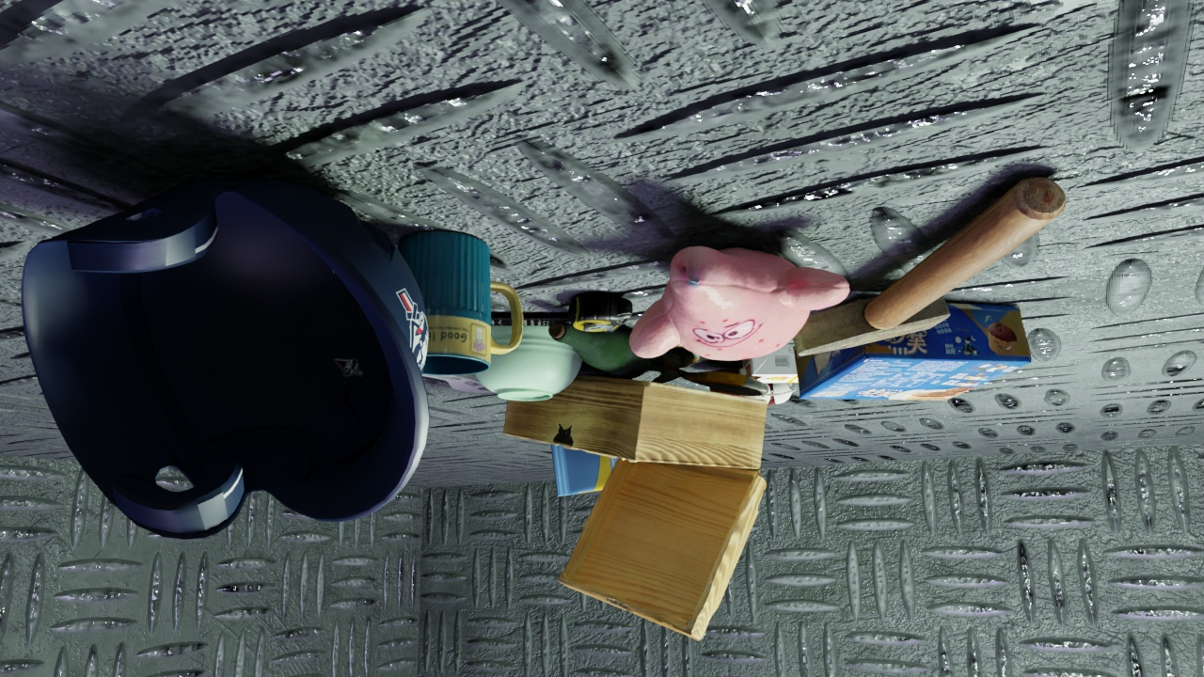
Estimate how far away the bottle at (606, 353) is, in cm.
97.9
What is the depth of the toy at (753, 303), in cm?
73.0
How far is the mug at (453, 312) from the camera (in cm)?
73.5
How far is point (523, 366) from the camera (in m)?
1.008
